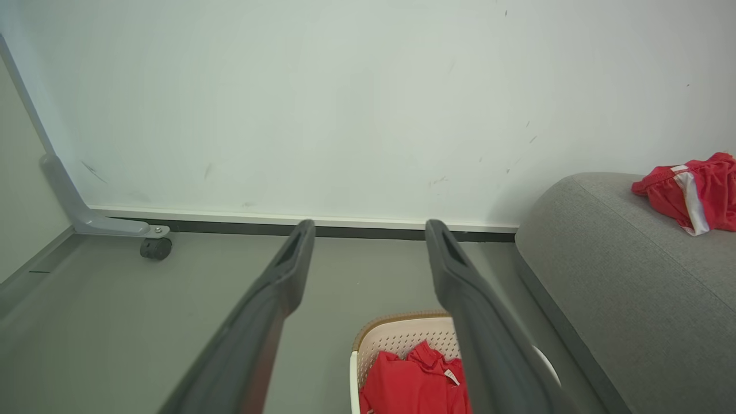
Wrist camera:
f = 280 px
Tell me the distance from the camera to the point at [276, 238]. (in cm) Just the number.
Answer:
76.3
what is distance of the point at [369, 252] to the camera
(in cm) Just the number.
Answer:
78.5
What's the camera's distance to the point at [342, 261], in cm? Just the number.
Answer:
74.6
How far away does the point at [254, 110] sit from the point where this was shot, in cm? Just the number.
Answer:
57.6
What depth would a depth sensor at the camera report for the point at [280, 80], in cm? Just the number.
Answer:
54.9
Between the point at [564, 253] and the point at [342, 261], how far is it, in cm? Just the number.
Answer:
51.3
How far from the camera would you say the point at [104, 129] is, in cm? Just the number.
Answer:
55.7
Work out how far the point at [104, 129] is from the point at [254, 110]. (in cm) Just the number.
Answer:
32.4
